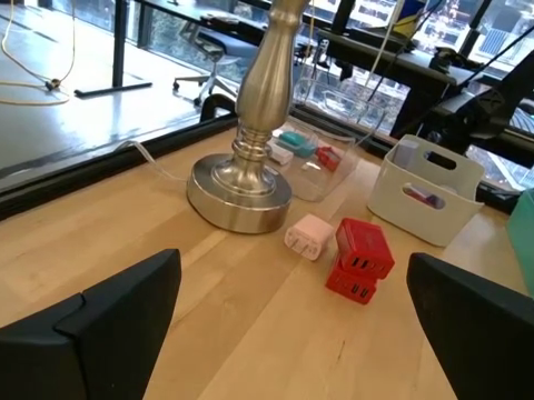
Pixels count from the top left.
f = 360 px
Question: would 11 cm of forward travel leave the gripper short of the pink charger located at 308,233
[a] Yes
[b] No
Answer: a

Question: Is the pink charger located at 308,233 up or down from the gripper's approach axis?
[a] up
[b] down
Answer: b

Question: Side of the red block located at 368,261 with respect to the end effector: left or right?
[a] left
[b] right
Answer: b

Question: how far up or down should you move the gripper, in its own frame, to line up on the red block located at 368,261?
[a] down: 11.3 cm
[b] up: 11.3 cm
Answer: a

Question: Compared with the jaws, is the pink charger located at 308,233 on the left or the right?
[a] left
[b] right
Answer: b

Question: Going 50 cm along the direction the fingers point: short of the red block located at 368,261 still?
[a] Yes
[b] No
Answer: b

